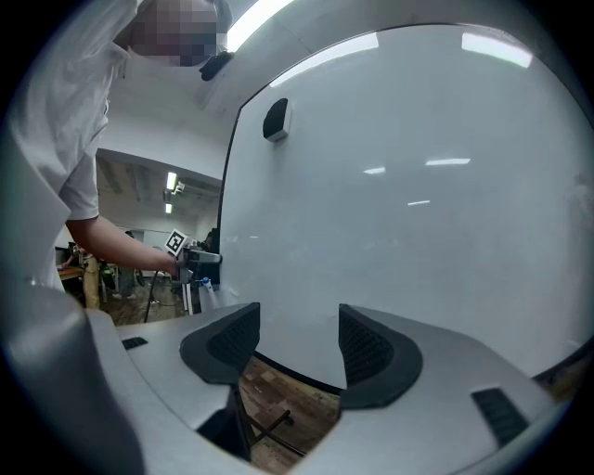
Seen from the camera, pixel (220, 132) lies at a depth of 1.82 m.
The camera sees pixel (174, 223) at a depth of 4.70 m.
Pixel (220, 132) lies at a distance from pixel (351, 353) of about 2.82 m.
Compared with pixel (370, 326), pixel (182, 199) is farther from the lens by 3.86 m.
The segment joining pixel (225, 311) and pixel (228, 121) has a length of 2.98 m.
The straight-line distance between pixel (370, 326) and pixel (182, 199) is 5.72 m.
